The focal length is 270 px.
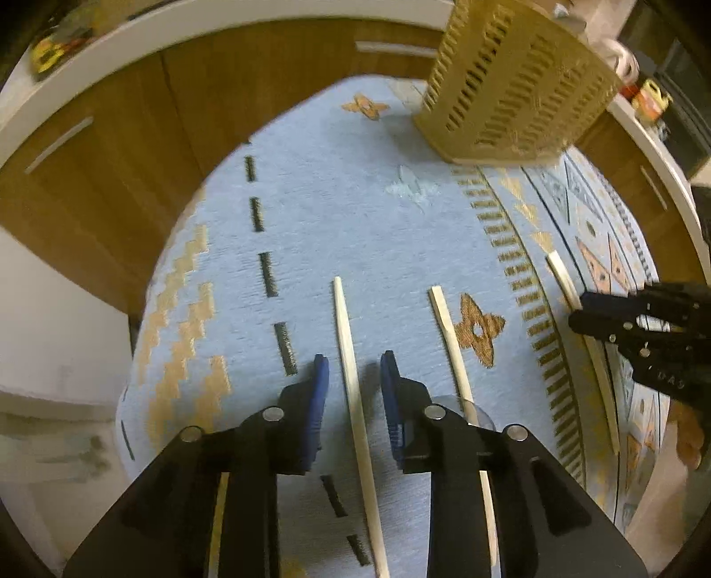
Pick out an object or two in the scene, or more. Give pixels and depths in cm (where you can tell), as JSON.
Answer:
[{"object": "white counter", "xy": [117, 58]}, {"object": "tan slotted utensil basket", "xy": [515, 84]}, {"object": "single pale chopstick", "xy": [350, 378], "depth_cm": 12.9}]

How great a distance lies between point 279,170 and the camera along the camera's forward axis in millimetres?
166

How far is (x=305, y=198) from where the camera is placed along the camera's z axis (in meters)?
0.161

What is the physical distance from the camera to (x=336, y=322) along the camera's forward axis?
0.455ft

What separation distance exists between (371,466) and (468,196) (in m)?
0.185

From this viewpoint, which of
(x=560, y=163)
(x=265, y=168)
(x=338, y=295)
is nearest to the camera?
(x=338, y=295)

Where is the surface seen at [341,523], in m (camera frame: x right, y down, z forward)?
(-0.007, 0.118, 0.104)

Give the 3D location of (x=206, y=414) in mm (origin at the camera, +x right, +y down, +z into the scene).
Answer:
(-76, 61, 115)

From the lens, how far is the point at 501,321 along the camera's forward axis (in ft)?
0.494

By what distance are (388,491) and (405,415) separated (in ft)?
0.237

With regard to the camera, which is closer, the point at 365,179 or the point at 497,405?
the point at 497,405

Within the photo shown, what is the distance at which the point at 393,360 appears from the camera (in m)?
0.114

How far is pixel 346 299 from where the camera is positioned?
5.64 inches

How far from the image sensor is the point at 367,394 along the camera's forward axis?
0.129 m

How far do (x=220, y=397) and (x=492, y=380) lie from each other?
0.486ft

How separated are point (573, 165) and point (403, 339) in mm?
328

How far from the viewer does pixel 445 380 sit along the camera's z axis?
0.444 ft

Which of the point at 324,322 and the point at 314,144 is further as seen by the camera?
the point at 314,144
